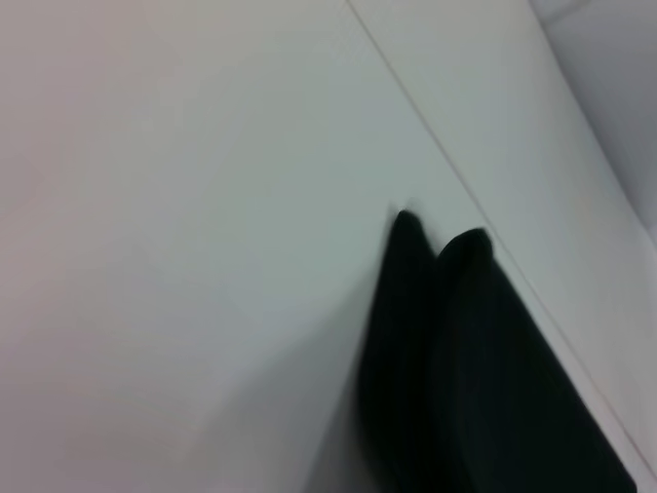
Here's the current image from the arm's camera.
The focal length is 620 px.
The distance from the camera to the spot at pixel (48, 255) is 162 millimeters.
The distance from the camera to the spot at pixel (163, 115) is 216 millimeters.
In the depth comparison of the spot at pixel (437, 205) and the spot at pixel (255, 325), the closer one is the spot at pixel (255, 325).
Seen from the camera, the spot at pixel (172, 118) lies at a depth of 219 millimeters.
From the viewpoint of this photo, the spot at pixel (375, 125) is 356 millimeters away.
